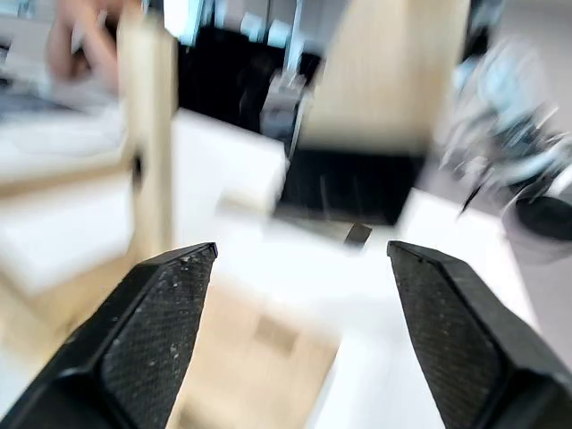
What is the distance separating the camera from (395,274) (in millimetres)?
94

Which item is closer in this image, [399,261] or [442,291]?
[442,291]

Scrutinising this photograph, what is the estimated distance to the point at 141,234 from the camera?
0.805 feet

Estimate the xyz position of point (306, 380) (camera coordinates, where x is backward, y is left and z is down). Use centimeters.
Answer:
(-19.4, -0.8, 10.6)

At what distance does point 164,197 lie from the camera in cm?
23.9

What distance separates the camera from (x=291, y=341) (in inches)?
8.52

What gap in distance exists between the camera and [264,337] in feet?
0.710

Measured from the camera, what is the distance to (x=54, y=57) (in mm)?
859

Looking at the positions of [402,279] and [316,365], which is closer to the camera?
[402,279]

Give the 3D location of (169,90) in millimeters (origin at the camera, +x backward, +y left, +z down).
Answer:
(-210, 97, -109)

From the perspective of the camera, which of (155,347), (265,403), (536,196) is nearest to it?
(155,347)

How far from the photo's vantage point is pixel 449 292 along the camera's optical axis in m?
0.063

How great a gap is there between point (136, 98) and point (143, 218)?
0.316ft

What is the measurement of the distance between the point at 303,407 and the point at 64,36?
4.045 feet

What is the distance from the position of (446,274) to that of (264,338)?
7.00 inches

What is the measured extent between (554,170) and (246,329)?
0.337m

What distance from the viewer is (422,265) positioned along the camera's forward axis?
75 mm

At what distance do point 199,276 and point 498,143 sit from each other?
33.1 cm

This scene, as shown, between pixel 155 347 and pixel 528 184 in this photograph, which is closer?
pixel 155 347

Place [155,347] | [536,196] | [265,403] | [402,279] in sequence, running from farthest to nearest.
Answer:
[536,196], [265,403], [402,279], [155,347]

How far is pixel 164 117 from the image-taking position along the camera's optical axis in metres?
0.214

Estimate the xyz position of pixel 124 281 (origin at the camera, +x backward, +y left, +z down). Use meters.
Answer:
(-0.064, 0.040, 0.012)

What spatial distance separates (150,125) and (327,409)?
26.3cm
